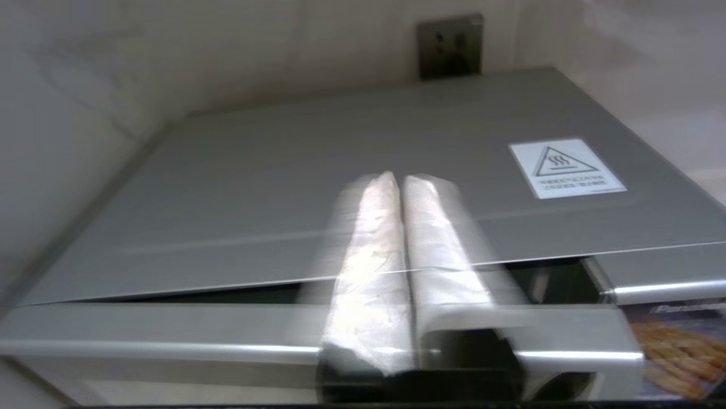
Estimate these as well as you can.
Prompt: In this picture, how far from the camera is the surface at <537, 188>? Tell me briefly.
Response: About 0.299 m from the camera.

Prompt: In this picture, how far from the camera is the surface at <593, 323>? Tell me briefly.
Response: About 0.193 m from the camera.

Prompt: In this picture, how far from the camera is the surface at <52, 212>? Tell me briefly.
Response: About 0.355 m from the camera.

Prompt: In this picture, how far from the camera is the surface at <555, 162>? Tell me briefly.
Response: About 0.328 m from the camera.

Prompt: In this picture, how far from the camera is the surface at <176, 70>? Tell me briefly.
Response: About 0.574 m from the camera.

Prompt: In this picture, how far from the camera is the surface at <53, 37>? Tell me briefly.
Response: About 0.385 m from the camera.

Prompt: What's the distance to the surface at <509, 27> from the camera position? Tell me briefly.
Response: Depth: 0.538 m.

